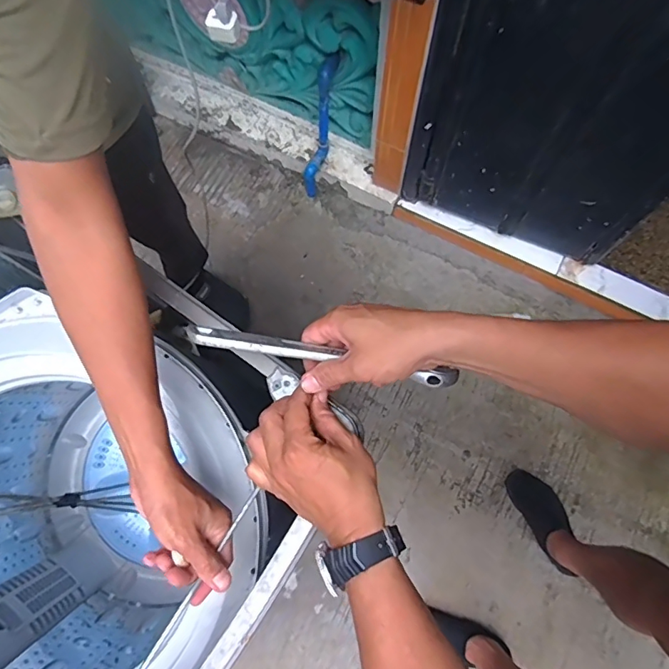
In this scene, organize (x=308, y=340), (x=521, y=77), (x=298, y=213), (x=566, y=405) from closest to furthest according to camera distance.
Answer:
(x=566, y=405)
(x=308, y=340)
(x=521, y=77)
(x=298, y=213)

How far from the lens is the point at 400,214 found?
1.354m

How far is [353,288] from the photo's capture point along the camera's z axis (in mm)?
1349

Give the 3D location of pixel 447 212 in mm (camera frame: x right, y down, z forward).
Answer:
(303, -328, 1303)

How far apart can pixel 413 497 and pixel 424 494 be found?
2.8 centimetres

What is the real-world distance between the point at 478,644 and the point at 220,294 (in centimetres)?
101.8

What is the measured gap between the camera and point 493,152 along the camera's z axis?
1060 millimetres

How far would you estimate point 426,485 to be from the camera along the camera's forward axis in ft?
3.955

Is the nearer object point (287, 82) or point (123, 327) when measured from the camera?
point (123, 327)

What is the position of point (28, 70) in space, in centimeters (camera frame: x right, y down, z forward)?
(-20.3, -17.5, 32.2)

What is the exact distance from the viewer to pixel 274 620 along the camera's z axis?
1149mm

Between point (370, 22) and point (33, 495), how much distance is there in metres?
1.113

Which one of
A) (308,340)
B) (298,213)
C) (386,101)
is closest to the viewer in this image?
(308,340)

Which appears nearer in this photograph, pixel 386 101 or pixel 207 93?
pixel 386 101

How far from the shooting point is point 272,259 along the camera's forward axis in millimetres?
1379

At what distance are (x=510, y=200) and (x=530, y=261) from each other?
0.205 meters

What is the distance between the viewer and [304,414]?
1.368 feet

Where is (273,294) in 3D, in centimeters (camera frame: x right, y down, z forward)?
(-17.0, -11.0, 135.5)

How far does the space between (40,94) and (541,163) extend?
38.25 inches

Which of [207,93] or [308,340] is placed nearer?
[308,340]

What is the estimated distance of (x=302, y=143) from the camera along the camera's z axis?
4.561ft

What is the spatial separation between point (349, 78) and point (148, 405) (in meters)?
1.038

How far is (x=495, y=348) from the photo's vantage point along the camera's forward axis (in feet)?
1.257
